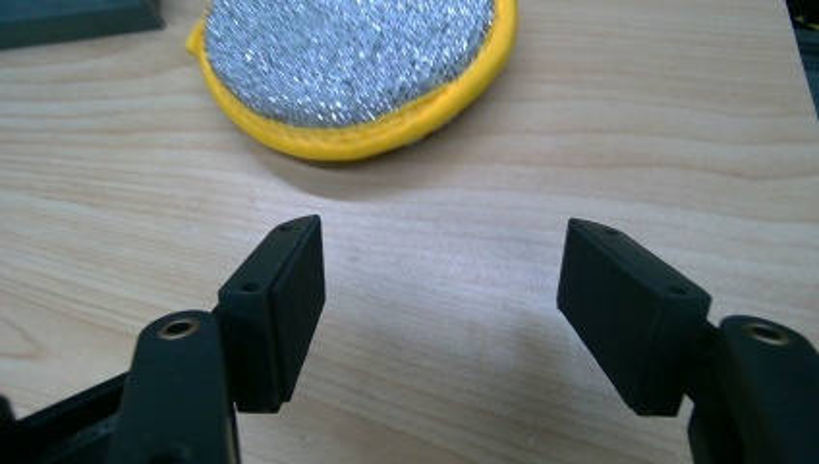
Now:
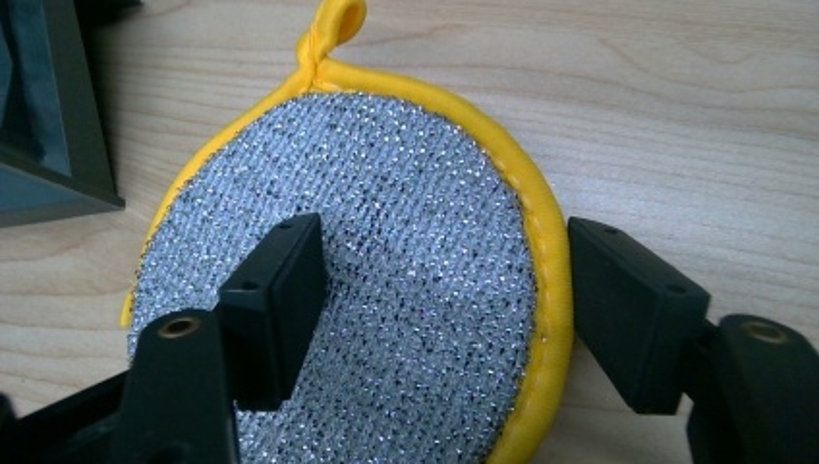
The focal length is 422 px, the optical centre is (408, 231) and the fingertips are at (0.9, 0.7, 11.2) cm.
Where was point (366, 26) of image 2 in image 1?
out of view
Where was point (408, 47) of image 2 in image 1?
out of view
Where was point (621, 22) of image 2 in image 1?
out of view
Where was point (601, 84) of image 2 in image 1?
out of view
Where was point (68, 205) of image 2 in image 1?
[122, 13]
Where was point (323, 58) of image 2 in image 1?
out of view
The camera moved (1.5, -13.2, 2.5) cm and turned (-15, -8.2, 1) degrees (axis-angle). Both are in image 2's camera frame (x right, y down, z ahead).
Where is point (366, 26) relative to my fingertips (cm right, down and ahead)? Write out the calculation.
Same point in image 1: out of view, so can't triangulate
Depth ≈ 14.8 cm
Right of the camera = (x - centre x) · depth / focal length = (366 - 408) · 14.8 / 422 = -1.5 cm
Down from the camera = (y - centre y) · depth / focal length = (26 - 231) · 14.8 / 422 = -7.2 cm
From the fingertips = (right, down, depth) - fingertips = (-1.5, -7.2, 14.8) - (0.9, 0.7, 11.2) = (-2.4, -7.9, 3.6) cm
Is that point where the fingertips would close? no
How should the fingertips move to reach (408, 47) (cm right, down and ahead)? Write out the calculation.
Same point in image 1: out of view, so can't triangulate
Depth ≈ 14.2 cm
Right of the camera = (x - centre x) · depth / focal length = (408 - 408) · 14.2 / 422 = 0.0 cm
Down from the camera = (y - centre y) · depth / focal length = (47 - 231) · 14.2 / 422 = -6.2 cm
From the fingertips = (right, down, depth) - fingertips = (0.0, -6.2, 14.2) - (0.9, 0.7, 11.2) = (-0.9, -6.9, 3.0) cm
Is that point where the fingertips would close? no
